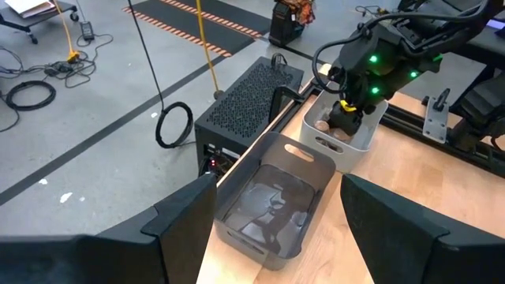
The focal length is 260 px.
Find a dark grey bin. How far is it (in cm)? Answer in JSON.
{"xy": [271, 192], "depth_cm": 47.1}
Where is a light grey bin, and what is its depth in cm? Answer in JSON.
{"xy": [349, 151], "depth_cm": 46.9}
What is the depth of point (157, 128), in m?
1.376
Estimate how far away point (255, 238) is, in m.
0.408
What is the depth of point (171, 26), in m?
2.675
